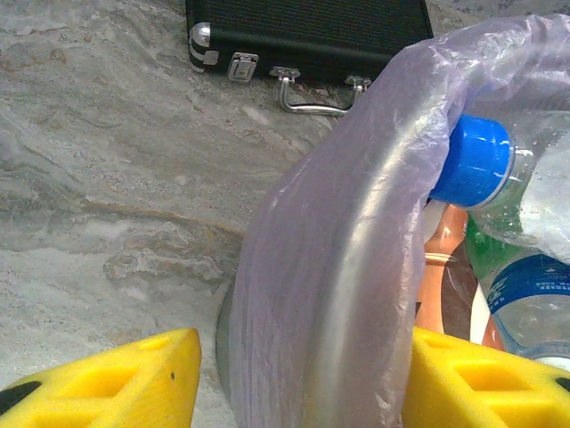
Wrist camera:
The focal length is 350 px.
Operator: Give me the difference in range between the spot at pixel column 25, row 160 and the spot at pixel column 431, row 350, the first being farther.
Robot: 233 mm
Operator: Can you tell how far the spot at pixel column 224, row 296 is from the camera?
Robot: 338 mm
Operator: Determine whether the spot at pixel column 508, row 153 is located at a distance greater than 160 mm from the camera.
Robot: no
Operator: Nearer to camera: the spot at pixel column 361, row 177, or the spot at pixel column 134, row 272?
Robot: the spot at pixel column 361, row 177
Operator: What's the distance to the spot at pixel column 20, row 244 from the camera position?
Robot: 290 mm
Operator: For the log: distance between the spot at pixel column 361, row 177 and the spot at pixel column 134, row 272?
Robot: 289 mm
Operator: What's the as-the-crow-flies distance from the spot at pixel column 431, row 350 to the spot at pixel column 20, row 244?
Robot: 335 mm
